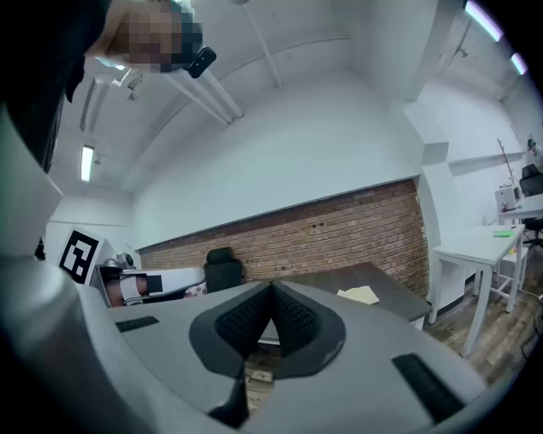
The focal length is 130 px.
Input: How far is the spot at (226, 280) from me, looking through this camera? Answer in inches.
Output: 48.7 inches
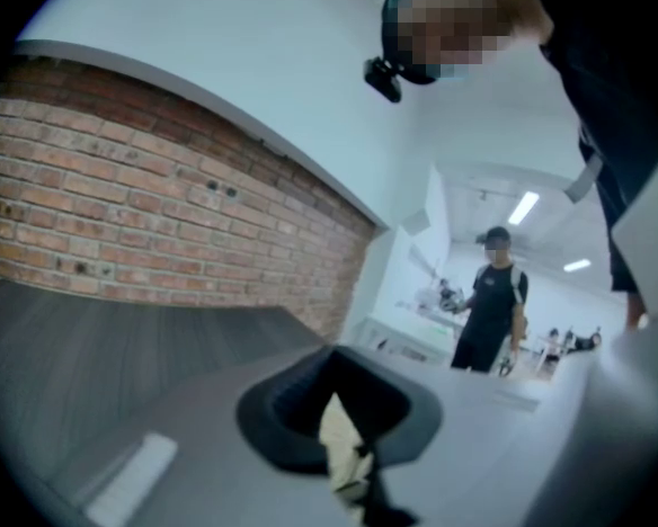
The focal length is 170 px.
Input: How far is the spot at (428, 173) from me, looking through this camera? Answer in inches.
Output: 41.4 inches
